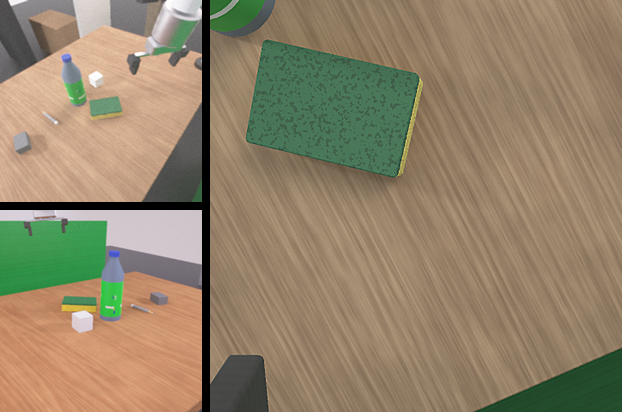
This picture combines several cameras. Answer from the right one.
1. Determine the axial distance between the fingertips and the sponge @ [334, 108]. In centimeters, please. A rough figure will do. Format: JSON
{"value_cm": 22}
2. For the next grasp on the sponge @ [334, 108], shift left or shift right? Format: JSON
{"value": "left"}
